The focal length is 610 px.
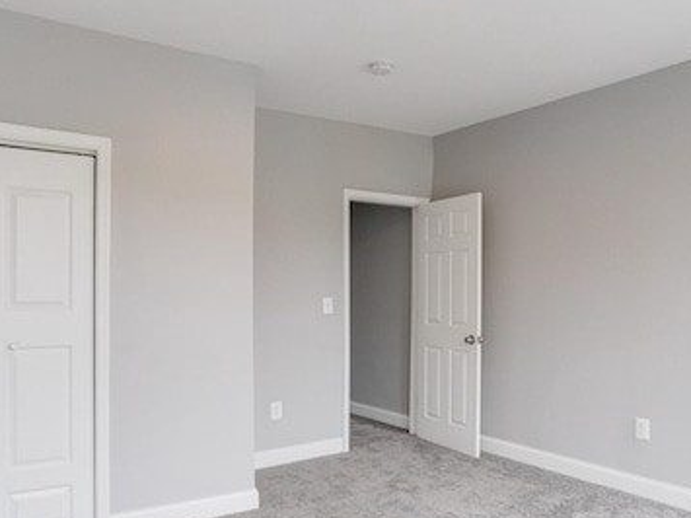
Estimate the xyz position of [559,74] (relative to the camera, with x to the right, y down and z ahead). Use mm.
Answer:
(1324, -1124, 3806)

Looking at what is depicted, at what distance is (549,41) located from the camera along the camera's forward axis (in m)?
3.30

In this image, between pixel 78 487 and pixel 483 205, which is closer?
pixel 78 487

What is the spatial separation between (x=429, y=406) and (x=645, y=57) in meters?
2.96

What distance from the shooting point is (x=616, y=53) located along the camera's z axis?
11.3 ft

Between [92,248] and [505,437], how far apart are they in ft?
10.4

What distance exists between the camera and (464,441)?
4.56 metres

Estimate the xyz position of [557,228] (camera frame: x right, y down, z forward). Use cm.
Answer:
(150, -20, 427)

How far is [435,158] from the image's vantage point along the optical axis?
5.33 metres

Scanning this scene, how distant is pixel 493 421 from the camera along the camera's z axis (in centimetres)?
460

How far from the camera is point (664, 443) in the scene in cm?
353

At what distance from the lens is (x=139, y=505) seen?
3.14 metres

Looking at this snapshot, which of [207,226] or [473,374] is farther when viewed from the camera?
[473,374]

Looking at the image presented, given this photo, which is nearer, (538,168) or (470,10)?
(470,10)

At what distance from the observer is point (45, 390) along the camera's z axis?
297 centimetres

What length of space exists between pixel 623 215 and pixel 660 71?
0.87 m

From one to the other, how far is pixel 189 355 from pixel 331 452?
1.75 m

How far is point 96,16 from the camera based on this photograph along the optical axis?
120 inches

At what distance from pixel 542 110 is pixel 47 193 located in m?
3.28

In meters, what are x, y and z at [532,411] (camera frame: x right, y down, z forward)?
(1.36, 1.12, 4.32)

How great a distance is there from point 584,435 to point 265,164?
2930 millimetres
